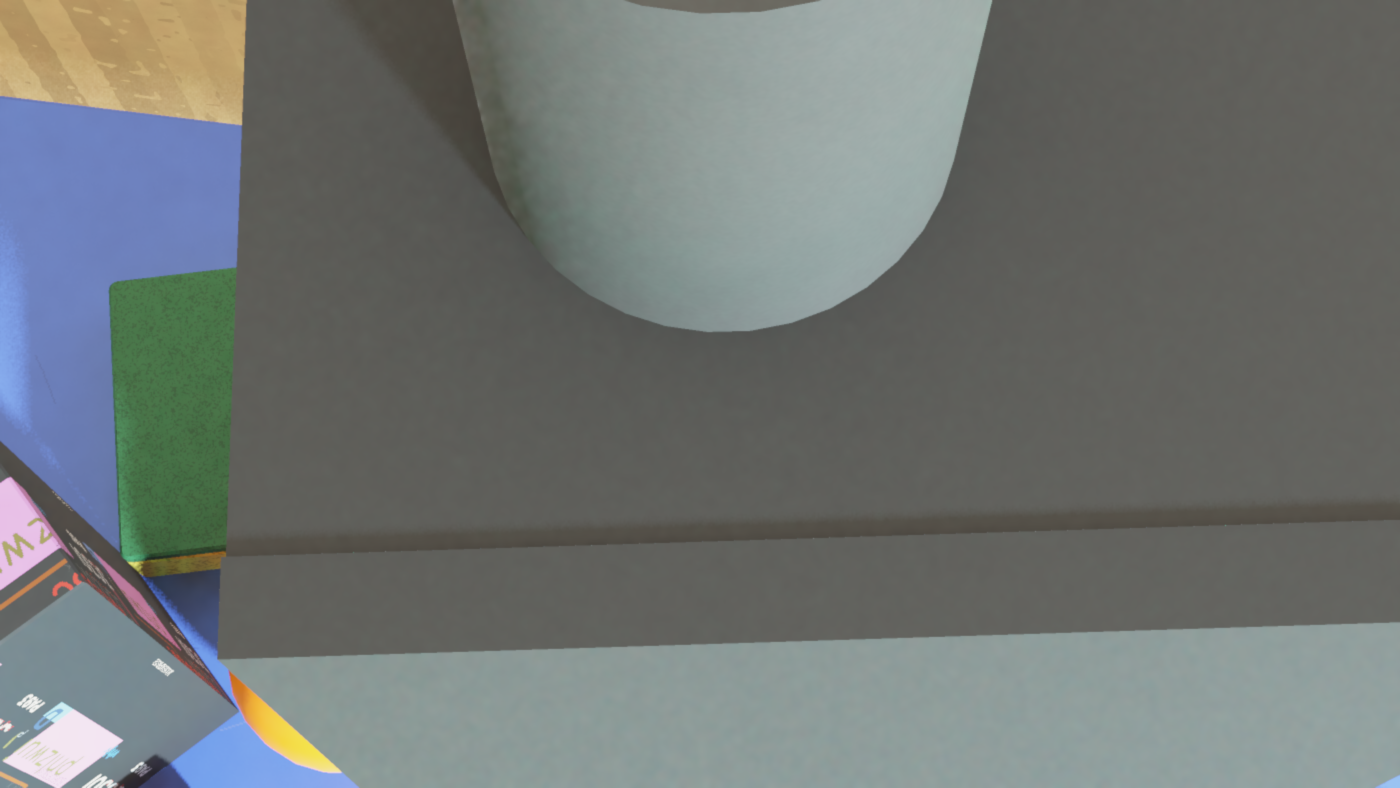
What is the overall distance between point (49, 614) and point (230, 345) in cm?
21.5

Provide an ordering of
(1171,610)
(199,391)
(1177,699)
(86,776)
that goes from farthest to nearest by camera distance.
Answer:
(199,391)
(86,776)
(1177,699)
(1171,610)

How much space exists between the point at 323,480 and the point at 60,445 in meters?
0.571

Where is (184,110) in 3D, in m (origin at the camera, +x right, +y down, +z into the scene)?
(-0.408, -0.225, 1.768)

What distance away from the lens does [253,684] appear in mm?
287

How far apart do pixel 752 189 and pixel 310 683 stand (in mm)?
94

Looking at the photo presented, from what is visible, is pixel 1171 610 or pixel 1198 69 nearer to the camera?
pixel 1171 610

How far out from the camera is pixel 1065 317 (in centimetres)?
28.5

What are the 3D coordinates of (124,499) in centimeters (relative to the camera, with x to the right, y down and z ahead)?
(-20.1, 3.7, 78.1)

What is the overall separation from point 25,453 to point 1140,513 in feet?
2.031

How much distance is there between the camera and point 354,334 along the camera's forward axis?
11.22 inches

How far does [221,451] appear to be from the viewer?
0.786 metres

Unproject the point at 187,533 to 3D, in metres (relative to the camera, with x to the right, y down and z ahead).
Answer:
(-0.178, 0.049, 0.777)

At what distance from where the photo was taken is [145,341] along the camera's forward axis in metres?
0.799

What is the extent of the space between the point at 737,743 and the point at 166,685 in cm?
40.7

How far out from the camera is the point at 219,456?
785mm

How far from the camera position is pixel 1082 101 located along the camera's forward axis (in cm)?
29.4

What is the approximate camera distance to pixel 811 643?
273 millimetres

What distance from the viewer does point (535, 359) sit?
284 mm

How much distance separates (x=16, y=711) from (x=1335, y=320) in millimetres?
462

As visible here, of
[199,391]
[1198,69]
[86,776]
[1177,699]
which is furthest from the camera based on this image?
[199,391]

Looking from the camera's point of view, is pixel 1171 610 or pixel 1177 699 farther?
pixel 1177 699

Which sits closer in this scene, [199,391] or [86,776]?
[86,776]
